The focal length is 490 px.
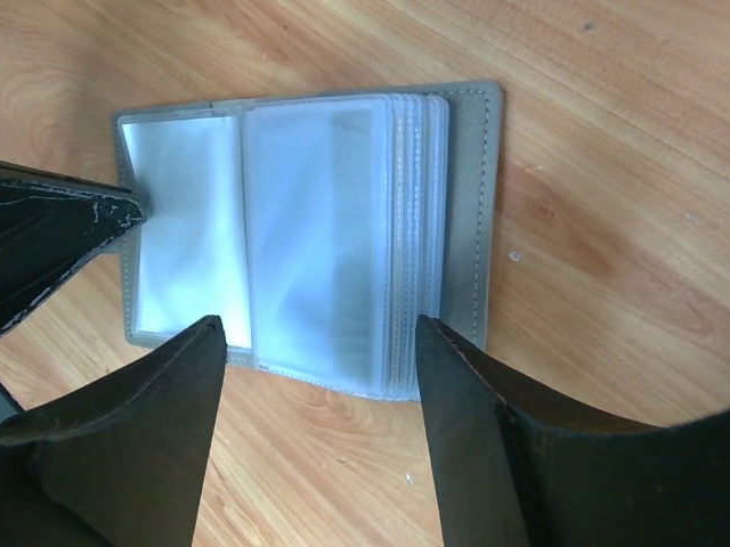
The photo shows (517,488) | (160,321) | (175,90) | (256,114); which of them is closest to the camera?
(517,488)

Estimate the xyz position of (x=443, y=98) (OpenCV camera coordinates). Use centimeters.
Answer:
(2.2, -5.1, 14.5)

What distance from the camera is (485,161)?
0.148 m

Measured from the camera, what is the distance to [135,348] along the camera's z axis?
0.228 metres

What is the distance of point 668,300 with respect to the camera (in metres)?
0.141

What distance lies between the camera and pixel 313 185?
15.5cm

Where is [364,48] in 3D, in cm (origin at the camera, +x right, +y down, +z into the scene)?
(0.0, -7.2, 15.7)

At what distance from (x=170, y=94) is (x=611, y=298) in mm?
173

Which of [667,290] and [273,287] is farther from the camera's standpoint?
[273,287]

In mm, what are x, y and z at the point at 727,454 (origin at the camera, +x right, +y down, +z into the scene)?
(28, 14, 40)

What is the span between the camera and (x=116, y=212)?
7.27 inches

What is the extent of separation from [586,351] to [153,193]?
6.69 inches

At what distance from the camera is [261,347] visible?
17.9 centimetres

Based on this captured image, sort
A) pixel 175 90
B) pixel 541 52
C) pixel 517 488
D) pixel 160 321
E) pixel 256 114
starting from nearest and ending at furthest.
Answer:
pixel 517 488 < pixel 541 52 < pixel 256 114 < pixel 175 90 < pixel 160 321

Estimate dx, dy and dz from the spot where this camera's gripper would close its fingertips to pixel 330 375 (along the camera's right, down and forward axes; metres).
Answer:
(0.008, 0.018, 0.019)

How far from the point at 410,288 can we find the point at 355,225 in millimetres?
26

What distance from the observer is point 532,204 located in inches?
5.86

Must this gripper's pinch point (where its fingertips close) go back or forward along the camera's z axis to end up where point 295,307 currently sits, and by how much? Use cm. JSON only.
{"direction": "forward", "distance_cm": 2.0}

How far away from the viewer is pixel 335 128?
147 millimetres

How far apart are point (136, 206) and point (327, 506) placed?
0.482ft

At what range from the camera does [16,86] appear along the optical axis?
0.729 ft

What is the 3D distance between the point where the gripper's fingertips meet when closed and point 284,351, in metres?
0.029

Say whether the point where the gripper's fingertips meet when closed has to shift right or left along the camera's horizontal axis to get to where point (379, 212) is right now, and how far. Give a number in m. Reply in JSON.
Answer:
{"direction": "right", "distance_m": 0.024}

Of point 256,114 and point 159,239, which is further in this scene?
point 159,239

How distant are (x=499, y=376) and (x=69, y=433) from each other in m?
0.074

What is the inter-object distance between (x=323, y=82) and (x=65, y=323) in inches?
7.44
